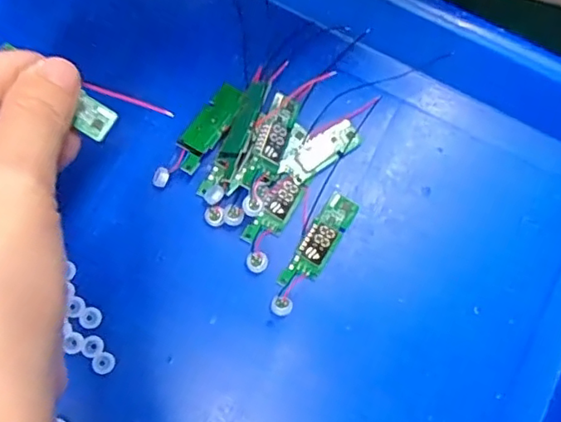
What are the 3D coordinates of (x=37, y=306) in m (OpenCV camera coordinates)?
(-0.058, 0.023, 0.135)

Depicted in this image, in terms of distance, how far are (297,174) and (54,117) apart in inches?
3.74

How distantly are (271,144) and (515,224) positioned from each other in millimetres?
105

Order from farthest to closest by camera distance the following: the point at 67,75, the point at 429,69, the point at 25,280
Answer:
the point at 429,69
the point at 67,75
the point at 25,280

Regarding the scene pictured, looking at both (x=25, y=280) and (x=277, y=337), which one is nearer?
(x=25, y=280)

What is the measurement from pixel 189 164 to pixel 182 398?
89mm

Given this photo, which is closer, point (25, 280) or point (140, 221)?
point (25, 280)

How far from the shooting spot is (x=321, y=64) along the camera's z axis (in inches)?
9.70

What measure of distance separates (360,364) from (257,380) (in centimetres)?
4.0

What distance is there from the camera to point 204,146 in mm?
228

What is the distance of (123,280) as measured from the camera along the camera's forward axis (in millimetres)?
220

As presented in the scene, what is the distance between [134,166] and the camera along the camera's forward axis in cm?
22.7

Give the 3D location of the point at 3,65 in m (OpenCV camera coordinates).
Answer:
(-0.085, -0.045, 0.175)

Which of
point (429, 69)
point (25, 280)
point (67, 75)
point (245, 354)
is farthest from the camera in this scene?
point (429, 69)

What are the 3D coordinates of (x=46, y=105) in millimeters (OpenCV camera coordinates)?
(-68, -31, 167)

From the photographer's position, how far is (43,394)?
13.2cm

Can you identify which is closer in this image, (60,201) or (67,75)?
(67,75)

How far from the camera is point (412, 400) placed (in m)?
0.216

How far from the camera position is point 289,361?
21.6cm

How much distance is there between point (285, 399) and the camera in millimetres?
214

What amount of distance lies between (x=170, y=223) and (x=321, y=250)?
0.198 feet

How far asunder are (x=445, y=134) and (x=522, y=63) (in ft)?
0.130

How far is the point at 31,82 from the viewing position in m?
0.169
